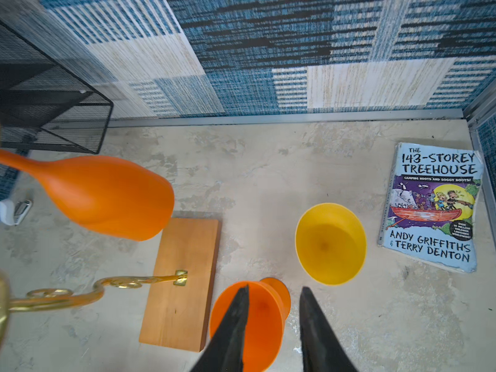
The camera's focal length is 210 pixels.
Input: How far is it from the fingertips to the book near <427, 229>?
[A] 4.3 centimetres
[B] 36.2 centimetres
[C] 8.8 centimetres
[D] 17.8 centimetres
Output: B
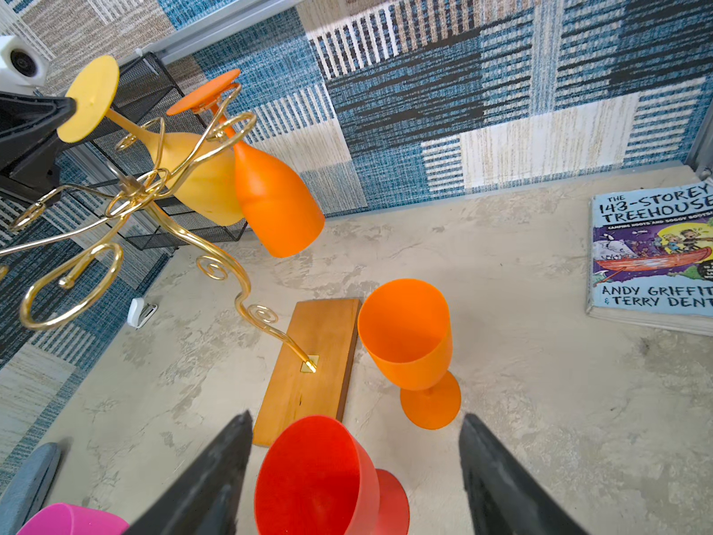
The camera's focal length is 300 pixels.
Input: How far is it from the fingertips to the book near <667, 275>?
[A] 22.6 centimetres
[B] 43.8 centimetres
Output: B
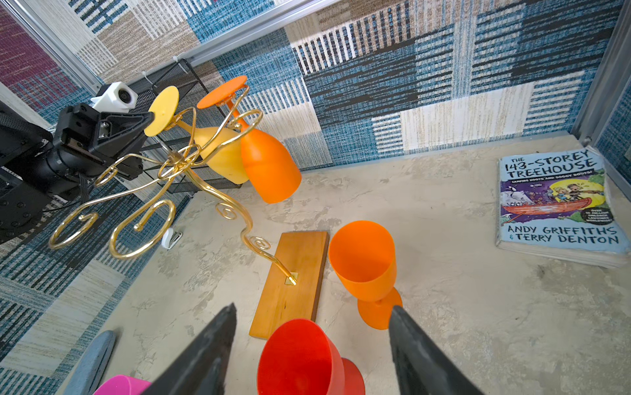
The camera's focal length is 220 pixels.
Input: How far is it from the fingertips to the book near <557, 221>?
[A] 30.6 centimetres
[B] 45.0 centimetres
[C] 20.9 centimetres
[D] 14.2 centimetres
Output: B
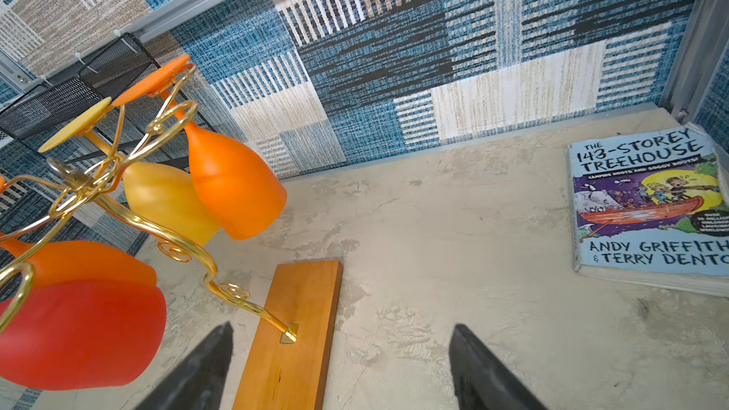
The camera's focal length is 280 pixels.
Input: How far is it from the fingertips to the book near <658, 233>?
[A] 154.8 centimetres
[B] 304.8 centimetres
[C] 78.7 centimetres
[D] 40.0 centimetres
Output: D
